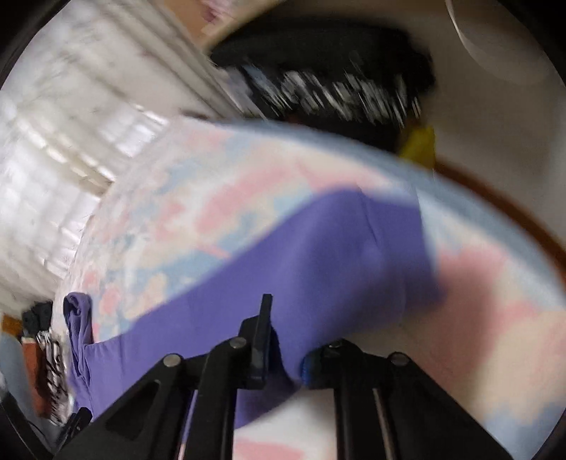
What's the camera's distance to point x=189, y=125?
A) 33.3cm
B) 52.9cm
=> B)
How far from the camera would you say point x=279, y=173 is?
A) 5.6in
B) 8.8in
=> B)
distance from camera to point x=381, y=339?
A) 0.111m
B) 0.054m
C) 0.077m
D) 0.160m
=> A)
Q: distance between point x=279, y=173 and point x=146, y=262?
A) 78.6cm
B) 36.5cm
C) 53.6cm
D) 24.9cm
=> D)
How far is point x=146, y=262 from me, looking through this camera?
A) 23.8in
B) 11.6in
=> B)
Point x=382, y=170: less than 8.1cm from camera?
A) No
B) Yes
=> A)
